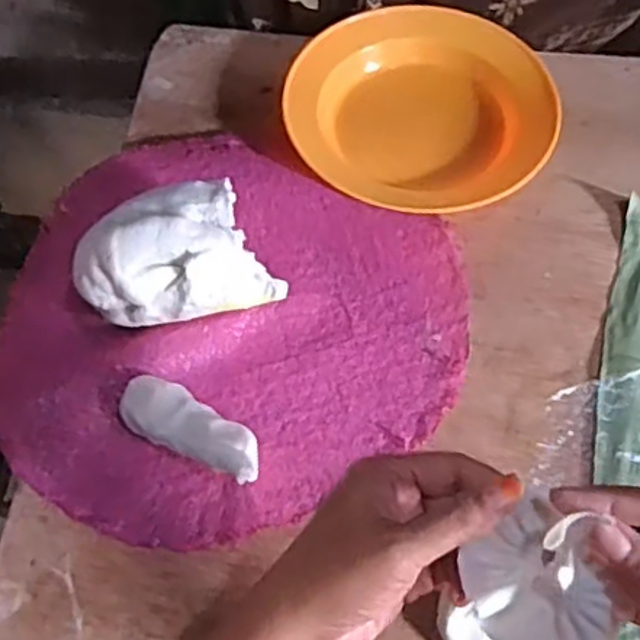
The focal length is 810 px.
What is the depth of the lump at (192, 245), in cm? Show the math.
Opposite edges: (71, 268), (288, 289)
Real size: about 15.5 cm
Apparent size = sqrt((288 - 71)^2 + (289 - 268)^2) = 218 px
Depth = focal length * real size / apparent size = 810 * 15.5 / 218 = 57.6 cm
